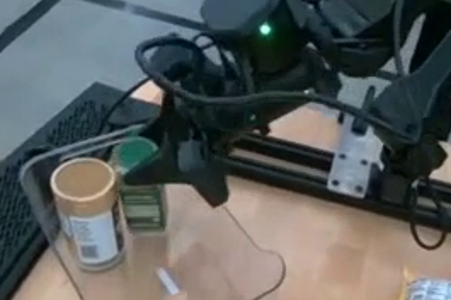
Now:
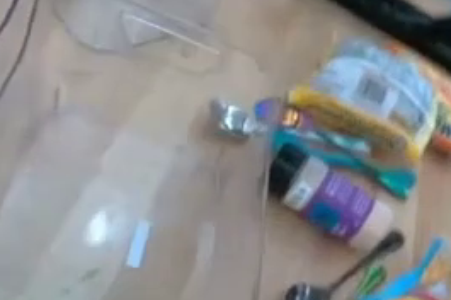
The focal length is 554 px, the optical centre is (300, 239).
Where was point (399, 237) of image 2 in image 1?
out of view
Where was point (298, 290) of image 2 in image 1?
out of view
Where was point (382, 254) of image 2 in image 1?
out of view
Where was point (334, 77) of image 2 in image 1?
out of view
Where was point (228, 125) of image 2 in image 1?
out of view
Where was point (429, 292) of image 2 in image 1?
out of view
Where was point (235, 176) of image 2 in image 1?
out of view
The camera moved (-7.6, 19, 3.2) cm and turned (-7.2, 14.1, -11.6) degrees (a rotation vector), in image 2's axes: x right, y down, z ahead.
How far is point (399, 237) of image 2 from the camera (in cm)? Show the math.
Same point in image 1: out of view, so can't triangulate
Depth by eye ≈ 51.9 cm
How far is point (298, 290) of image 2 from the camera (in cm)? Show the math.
Same point in image 1: out of view, so can't triangulate
Depth by eye ≈ 42.4 cm
